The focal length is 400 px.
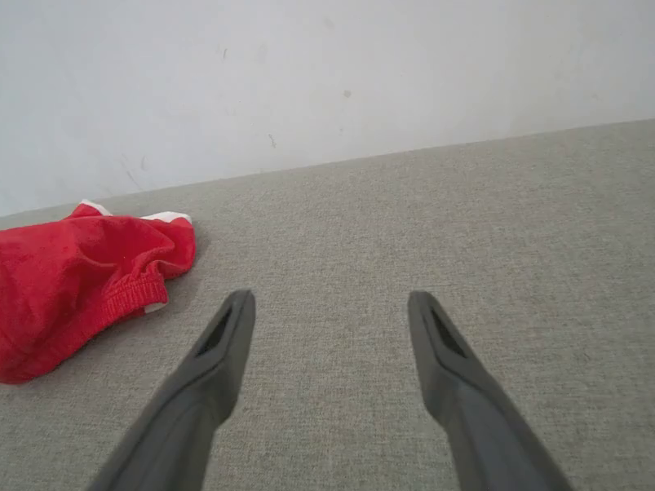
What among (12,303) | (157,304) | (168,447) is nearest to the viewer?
(168,447)

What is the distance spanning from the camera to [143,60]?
1.856ft

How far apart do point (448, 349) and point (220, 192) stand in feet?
1.294

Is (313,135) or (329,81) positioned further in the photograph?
(313,135)

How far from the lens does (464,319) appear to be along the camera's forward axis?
21.7cm

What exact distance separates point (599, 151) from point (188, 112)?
0.526 meters

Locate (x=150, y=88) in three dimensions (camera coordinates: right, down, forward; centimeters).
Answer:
(-25.7, -22.8, 58.8)

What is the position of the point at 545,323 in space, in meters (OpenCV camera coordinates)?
(0.113, 0.040, 0.206)

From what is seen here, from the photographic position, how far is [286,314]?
0.805ft

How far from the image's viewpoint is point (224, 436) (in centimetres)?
19.4

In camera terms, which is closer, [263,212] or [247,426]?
[247,426]

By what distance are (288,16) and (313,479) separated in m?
0.514

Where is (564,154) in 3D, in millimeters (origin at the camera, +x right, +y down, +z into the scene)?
(216, -83, 362)

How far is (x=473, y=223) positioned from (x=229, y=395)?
242 millimetres

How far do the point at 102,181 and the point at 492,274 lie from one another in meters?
0.685

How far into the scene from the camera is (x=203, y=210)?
402 millimetres

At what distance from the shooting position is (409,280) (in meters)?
0.249

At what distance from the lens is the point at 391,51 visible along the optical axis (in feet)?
1.684

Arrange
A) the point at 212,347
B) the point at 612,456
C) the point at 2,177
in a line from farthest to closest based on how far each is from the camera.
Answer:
the point at 2,177 > the point at 612,456 > the point at 212,347

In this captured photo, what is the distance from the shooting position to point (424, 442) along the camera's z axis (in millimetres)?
174

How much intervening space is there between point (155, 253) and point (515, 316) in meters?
0.235

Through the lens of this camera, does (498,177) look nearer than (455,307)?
No

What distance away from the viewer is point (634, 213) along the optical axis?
266 mm
